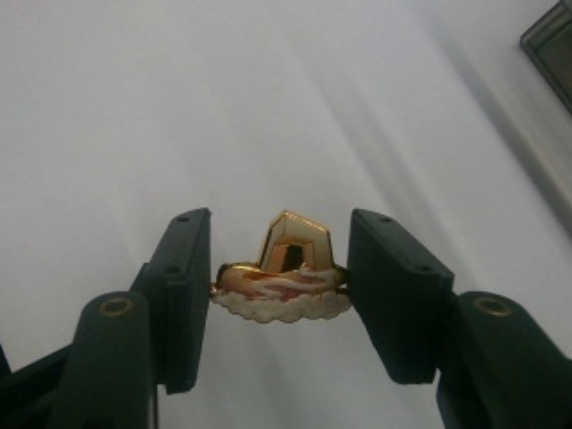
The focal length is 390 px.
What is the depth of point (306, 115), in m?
0.174
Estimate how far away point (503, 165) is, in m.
0.179
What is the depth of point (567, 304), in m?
0.165
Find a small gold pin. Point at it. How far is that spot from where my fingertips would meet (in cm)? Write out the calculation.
Where the fingertips would meet: pixel (269, 236), depth ≈ 11.2 cm
Small gold pin: pixel (283, 288), depth ≈ 9.1 cm
Forward = object depth − fingertip depth = 9.1 − 11.2 = -2.1 cm
Right of the fingertips ≈ 0.2 cm
Down from the fingertips ≈ 1.1 cm
Total distance = √(forward² + right² + down²) = √((-2.1)² + 0.2² + 1.1²) = 2.4 cm
